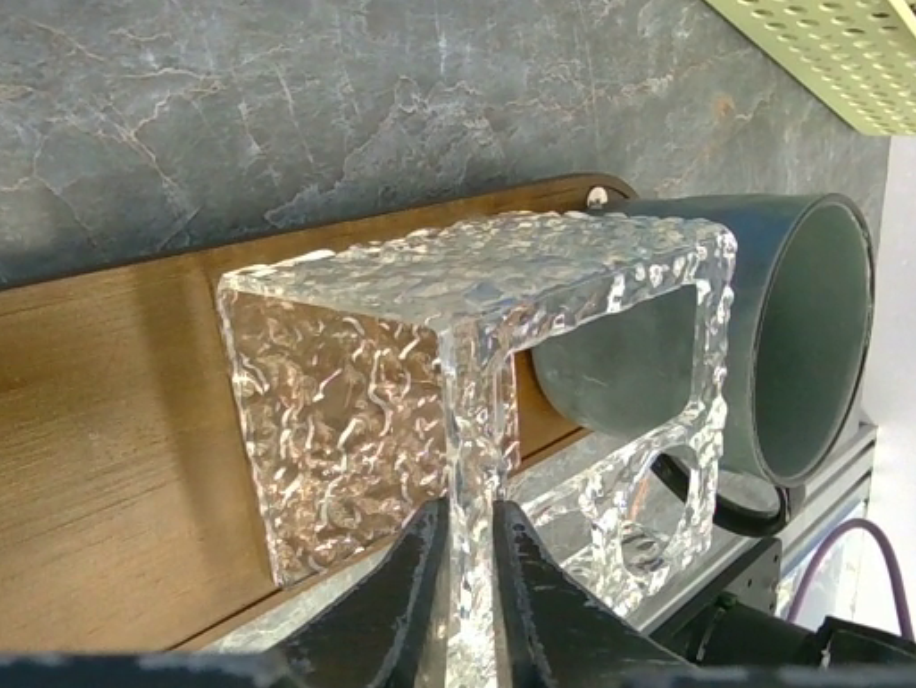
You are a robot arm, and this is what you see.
Question: How far in front of the end effector tip, along its axis, is the pale green basket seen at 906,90 (metres)? No need to be exact.
Answer: 0.31 m.

Question: lateral delta fingertips to the mug seen at 616,367
Use metres. No need to be exact.
Answer: 0.04 m right.

Question: Is the pale green basket positioned to the left or right of the gripper in this frame?
Answer: Right.

Question: Distance of the mug seen at 616,367 from the lens (metres)? No need to be exact.
Answer: 0.23 m.

